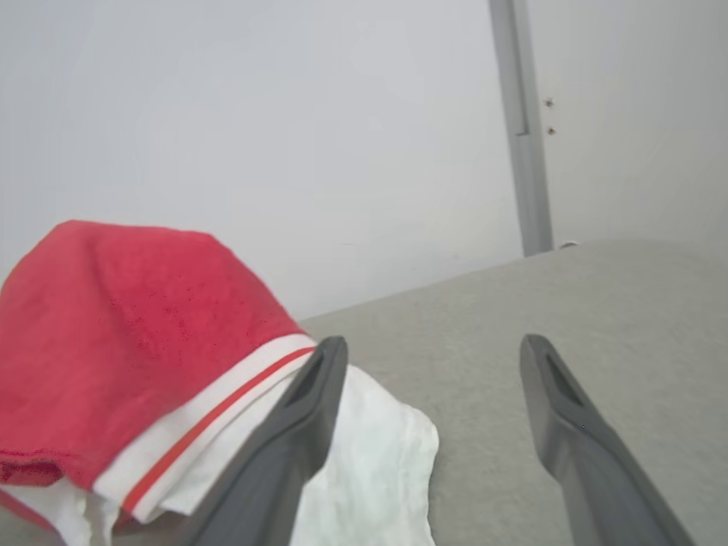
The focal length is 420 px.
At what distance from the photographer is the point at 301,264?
1.958 ft

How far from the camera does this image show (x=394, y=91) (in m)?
0.508

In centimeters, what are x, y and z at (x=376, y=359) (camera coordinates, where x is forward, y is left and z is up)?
(34.2, -1.0, -6.9)

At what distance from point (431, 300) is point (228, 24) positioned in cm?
37.3

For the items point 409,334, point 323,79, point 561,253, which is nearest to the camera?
point 409,334

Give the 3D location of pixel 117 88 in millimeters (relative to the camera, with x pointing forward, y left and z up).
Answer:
(504, 274, 206)

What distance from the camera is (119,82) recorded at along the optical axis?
50.1 cm

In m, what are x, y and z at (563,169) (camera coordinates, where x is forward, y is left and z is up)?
(0.601, -0.298, 0.156)

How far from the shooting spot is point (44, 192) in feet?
1.802

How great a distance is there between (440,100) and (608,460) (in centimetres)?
51.1

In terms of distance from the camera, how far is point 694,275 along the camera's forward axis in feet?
1.071

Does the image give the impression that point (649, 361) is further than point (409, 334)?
No

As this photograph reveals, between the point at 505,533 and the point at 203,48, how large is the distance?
0.534m

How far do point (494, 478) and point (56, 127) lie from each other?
584mm

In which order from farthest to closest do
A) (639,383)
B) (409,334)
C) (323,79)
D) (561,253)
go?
(323,79) → (561,253) → (409,334) → (639,383)

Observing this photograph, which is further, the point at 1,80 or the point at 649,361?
the point at 1,80

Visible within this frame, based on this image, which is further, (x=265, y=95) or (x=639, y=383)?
(x=265, y=95)

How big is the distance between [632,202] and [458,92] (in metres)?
0.350

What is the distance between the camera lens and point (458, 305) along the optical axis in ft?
1.255

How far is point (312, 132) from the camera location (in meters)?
0.527

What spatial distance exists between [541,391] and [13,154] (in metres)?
0.647

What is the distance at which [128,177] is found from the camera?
21.45 inches

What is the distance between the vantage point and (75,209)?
1.830 ft
